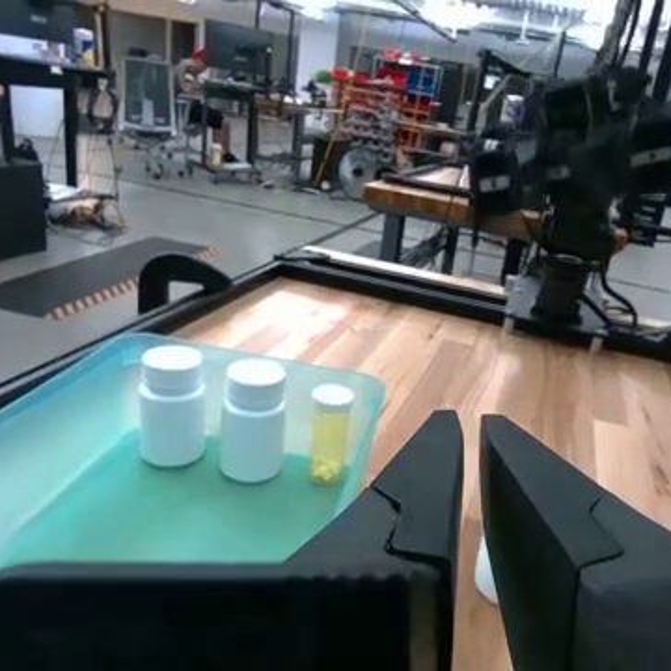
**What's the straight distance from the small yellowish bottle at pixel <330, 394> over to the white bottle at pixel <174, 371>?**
About 9.6 centimeters.

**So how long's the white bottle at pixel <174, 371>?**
Around 7.9 centimeters, longest side.

